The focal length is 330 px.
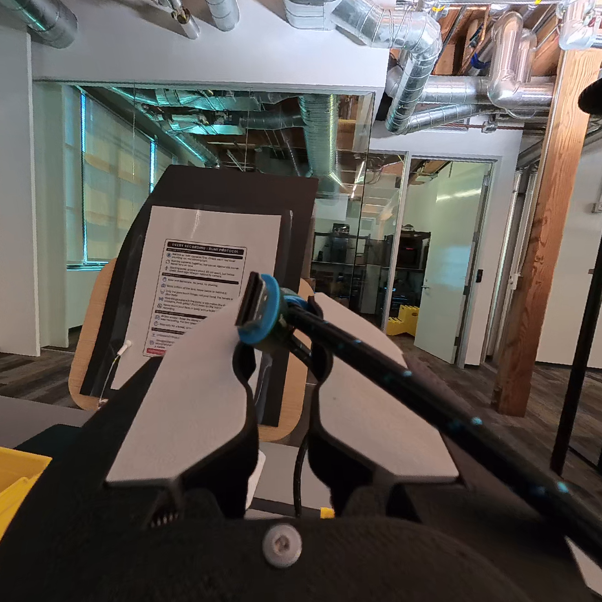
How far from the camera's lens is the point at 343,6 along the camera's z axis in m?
2.33

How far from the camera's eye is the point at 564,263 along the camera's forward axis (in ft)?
14.45

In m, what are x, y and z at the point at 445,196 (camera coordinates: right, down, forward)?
(1.878, -1.360, 4.497)

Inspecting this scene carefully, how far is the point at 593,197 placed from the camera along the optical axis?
4301 mm

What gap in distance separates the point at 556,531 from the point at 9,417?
85.1 centimetres

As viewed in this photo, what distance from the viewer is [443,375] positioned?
11.957 feet

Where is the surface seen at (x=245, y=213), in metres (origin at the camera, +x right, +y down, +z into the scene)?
(-0.085, -0.128, 0.492)

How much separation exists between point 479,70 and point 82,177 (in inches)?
173.18

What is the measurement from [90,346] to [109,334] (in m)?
0.03

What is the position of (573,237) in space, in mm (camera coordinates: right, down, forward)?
(3415, -777, 4363)

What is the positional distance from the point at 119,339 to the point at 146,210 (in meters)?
0.20

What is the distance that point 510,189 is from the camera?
3798 mm

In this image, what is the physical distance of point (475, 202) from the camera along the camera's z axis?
4036mm

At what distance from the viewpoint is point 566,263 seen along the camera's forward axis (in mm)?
4400

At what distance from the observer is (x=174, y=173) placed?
611 mm

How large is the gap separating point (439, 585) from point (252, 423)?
4.3cm

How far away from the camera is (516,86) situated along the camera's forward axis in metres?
2.67

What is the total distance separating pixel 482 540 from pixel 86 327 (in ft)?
1.80
